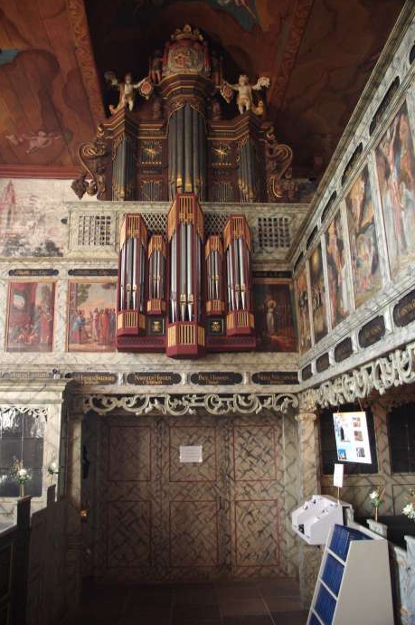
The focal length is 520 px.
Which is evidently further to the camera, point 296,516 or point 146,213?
point 146,213

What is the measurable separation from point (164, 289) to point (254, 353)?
1.98m

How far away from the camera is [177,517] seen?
10.3 m

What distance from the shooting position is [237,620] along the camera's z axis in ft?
26.3

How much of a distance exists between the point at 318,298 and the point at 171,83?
644 centimetres

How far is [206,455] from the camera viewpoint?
413 inches

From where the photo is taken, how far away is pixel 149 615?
8223 mm

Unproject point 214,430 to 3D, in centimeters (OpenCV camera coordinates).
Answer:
(15, 239, 1059)

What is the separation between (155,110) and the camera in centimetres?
1166

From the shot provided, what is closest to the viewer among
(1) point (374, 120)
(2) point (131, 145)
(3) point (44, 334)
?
(1) point (374, 120)

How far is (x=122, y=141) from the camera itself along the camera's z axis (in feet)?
36.2

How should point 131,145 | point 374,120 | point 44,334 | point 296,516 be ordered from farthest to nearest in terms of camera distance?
point 131,145 > point 44,334 > point 296,516 > point 374,120

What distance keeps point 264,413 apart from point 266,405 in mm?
1319

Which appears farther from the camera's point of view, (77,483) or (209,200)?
(209,200)

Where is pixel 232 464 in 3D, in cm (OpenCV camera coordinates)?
(50, 302, 1045)

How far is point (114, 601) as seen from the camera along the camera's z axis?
8.90 meters

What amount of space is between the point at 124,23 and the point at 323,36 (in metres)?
4.20

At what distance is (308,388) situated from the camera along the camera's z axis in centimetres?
859

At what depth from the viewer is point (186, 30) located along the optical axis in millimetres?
11382

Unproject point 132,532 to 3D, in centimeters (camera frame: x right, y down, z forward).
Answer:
(-145, 424, 1017)

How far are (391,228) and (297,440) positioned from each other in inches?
243

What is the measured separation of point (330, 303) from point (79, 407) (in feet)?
15.5

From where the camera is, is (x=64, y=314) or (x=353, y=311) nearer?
(x=353, y=311)
